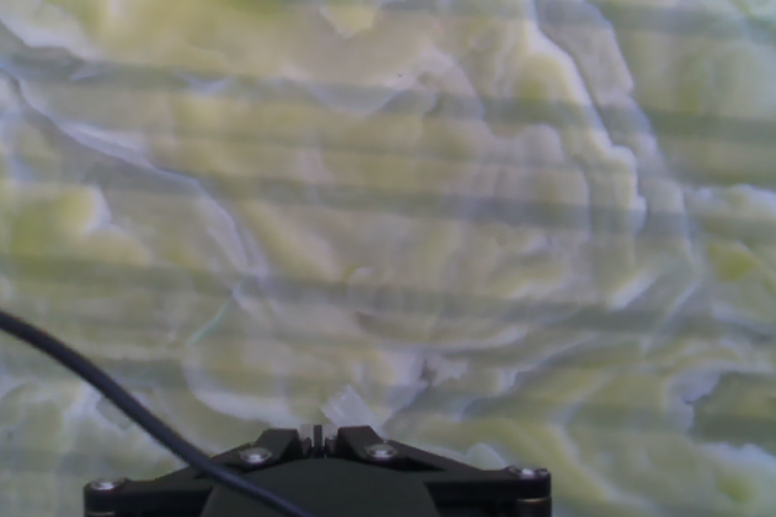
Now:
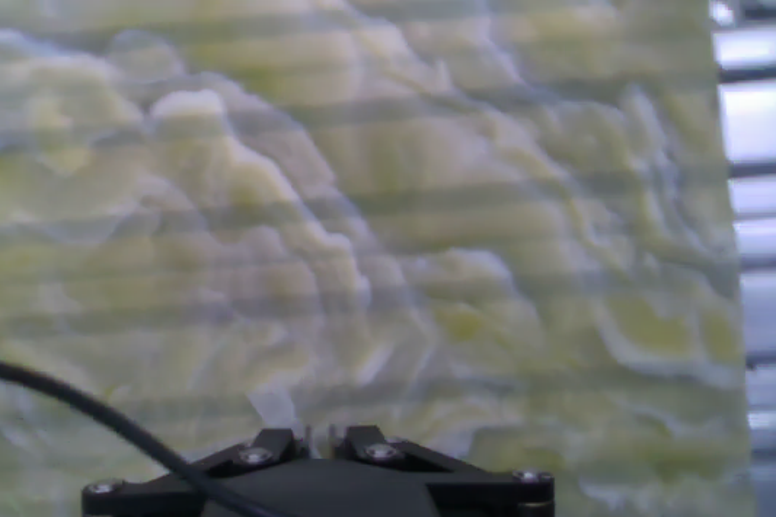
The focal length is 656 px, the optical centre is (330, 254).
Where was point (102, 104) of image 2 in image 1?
out of view
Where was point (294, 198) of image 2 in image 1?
[585, 101]
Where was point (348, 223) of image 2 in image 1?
[637, 138]
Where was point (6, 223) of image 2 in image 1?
[274, 76]
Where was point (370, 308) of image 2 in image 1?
[641, 231]
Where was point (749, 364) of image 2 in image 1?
out of view
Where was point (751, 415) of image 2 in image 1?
out of view
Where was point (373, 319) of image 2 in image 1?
[641, 245]
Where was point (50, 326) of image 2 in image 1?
[302, 194]
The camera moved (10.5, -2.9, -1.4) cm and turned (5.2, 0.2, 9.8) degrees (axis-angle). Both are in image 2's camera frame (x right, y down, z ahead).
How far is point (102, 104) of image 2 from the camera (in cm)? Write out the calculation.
In image 1: out of view, so can't triangulate
Depth by eye ≈ 28.2 cm
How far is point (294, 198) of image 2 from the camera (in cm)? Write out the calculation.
In image 1: (585, 101)
Lens distortion: small
With the camera's turn undone = (585, 101) rotated by (-5.2, -0.2, -9.8) degrees = (553, 123)
Parallax in x = 553 - 294 = 259 px
Pixels from centre = 553 - 330 = 223 px
Depth = (focal length × move right - pixels from centre × move ahead) / parallax = (656 × 10.5 - 223 × (-1.4)) / 259 = (6888 - (-312.2)) / 259 = 7200.2 / 259 = 27.8 cm
